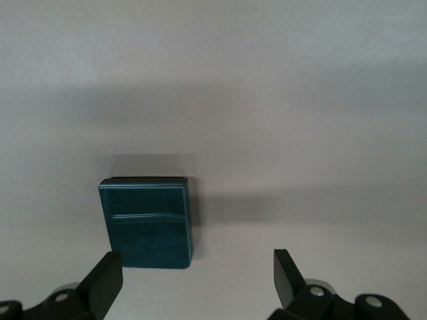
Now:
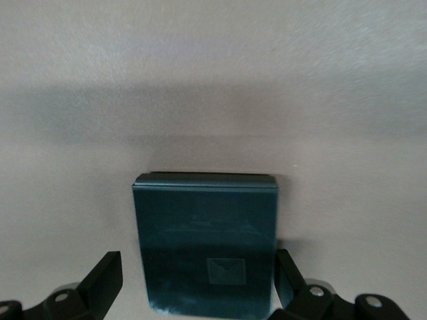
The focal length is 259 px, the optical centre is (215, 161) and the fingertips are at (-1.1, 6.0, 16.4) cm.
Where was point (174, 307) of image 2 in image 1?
[131, 262]
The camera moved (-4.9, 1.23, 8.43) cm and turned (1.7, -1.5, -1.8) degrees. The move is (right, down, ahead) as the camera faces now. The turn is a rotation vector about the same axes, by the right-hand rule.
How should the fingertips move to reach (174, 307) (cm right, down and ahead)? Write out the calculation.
Same point in image 1: (131, 262)
Lens distortion: small
Without the rotation = (131, 262) rotated by (-1.7, 1.5, 1.8) degrees = (134, 267)
Parallax in x = 134 − 174 = -40 px
Pixels from centre = 134 − 215 = -81 px
Depth = (focal length × move right − pixels from centre × move ahead) ÷ parallax = (259 × (-4.9) − (-81) × 8.43) ÷ (-40) = (-1269.1 − (-682.83)) ÷ (-40) = -586.27 ÷ (-40) = 14.7 cm
Right of the camera = (x − centre x) × depth ÷ focal length = (174 − 215) × 14.7 ÷ 259 = -2.3 cm
Down from the camera = (y − centre y) × depth ÷ focal length = (307 − 161) × 14.7 ÷ 259 = 8.3 cm
From the fingertips = (right, down, depth) − fingertips = (-2.3, 8.3, 14.7) − (-1.1, 6.0, 16.4) = (-1.2, 2.3, -1.7) cm
Between the fingers? no
